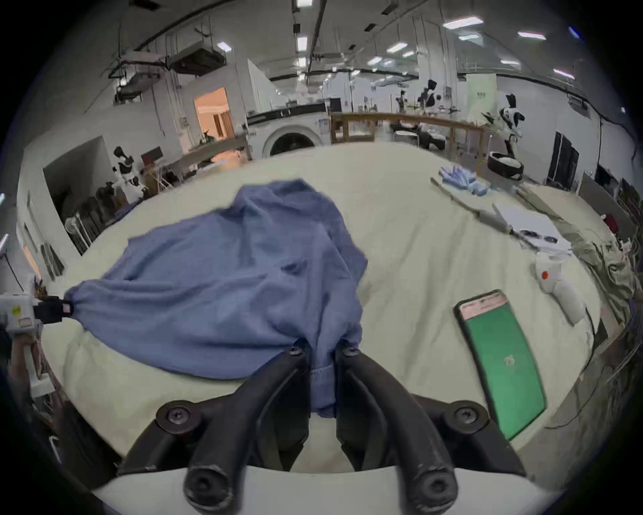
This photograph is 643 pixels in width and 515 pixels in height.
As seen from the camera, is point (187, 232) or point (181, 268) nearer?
point (181, 268)

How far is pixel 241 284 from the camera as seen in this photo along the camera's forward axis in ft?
0.66

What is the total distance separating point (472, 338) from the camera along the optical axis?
135 mm

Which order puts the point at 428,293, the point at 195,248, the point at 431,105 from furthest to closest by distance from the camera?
the point at 431,105 > the point at 195,248 > the point at 428,293

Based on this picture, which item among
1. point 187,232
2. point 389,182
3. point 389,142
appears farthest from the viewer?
point 389,142

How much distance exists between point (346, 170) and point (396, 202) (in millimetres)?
244

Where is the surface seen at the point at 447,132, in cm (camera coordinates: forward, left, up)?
(310.9, -288.3, 286.6)

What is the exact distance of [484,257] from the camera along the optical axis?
210mm

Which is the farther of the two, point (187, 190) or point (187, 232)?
point (187, 190)

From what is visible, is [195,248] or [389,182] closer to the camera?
[195,248]

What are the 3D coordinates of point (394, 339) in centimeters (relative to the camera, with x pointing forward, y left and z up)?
(15.9, -6.8, -7.6)

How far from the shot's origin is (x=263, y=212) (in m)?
0.29

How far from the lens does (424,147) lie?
3122 mm

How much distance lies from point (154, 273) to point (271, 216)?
23.7 centimetres

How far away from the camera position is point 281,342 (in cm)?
14.2

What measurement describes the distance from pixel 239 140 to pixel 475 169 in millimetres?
3359

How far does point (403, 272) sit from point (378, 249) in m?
0.05

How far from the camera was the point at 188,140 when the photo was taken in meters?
4.29

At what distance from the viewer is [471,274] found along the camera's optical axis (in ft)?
0.64

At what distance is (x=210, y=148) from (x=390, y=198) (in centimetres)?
151.1

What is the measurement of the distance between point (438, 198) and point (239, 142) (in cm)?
150.3

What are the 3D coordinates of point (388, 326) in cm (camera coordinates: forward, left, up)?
(17.0, -6.5, -6.6)

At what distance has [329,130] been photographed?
1188 millimetres
